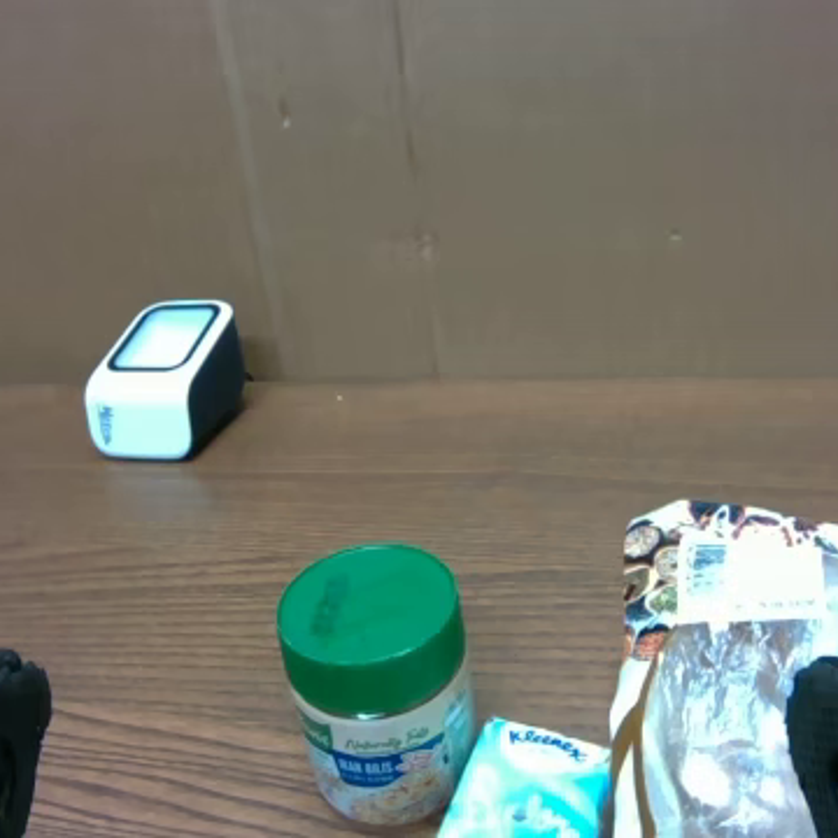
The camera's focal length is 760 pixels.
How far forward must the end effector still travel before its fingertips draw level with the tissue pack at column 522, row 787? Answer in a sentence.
To be level with the tissue pack at column 522, row 787, the gripper must still advance 4.4 in.

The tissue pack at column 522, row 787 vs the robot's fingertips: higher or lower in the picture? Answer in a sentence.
The tissue pack at column 522, row 787 is lower in the picture.

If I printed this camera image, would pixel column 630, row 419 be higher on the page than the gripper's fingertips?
Yes.

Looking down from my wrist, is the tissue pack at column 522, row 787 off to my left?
no

